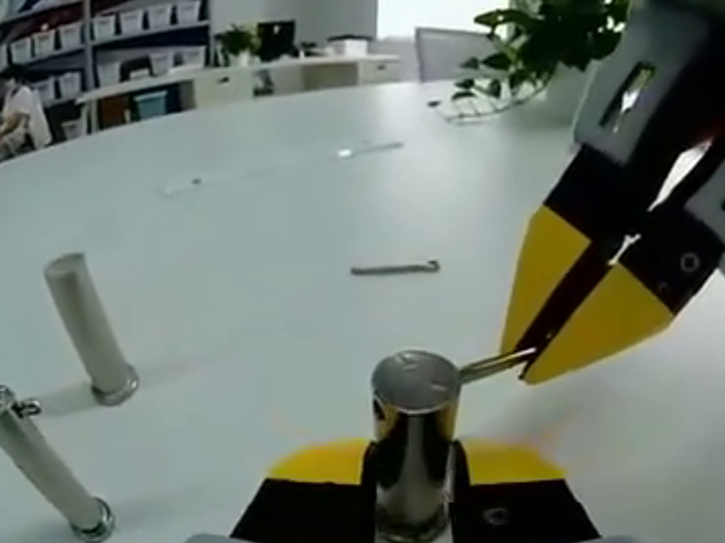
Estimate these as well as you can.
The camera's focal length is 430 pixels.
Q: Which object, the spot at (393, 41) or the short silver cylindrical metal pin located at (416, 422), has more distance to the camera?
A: The spot at (393, 41).
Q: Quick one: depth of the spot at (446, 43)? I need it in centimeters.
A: 151 cm.
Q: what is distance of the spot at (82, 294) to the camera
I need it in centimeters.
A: 14 cm.
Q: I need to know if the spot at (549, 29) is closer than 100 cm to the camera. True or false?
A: True.
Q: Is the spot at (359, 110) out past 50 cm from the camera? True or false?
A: True.
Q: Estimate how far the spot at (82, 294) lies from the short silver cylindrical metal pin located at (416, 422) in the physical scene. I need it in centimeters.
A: 14 cm.
